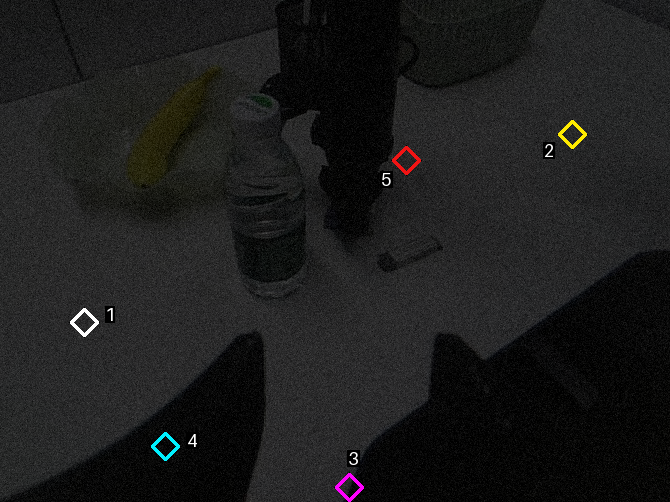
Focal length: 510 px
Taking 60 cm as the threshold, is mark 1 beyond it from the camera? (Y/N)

N

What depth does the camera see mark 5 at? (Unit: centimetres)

56.1

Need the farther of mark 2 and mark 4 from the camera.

mark 2

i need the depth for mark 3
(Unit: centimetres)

33.2

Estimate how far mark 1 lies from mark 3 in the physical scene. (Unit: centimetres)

24.1

